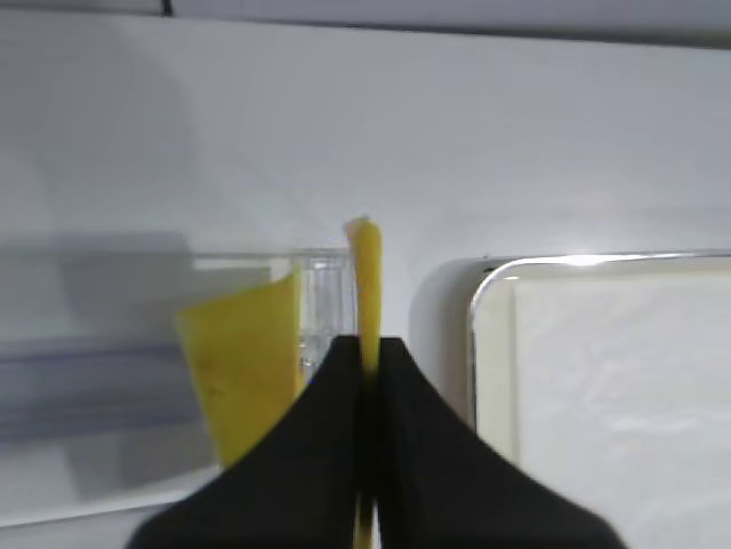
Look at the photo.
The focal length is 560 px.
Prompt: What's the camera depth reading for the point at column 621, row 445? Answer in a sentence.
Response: It's roughly 30 cm from the lens.

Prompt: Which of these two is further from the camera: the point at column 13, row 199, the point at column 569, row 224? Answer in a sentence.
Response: The point at column 569, row 224 lies farther out.

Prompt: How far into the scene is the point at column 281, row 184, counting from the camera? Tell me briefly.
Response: Somewhere near 25 cm.

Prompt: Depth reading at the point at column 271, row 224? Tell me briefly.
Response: Close to 25 cm.

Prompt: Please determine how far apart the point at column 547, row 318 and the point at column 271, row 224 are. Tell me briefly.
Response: About 15 cm.

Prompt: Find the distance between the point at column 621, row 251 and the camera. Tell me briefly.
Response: Roughly 29 cm.

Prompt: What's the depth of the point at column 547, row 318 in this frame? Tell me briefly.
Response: 29 cm.

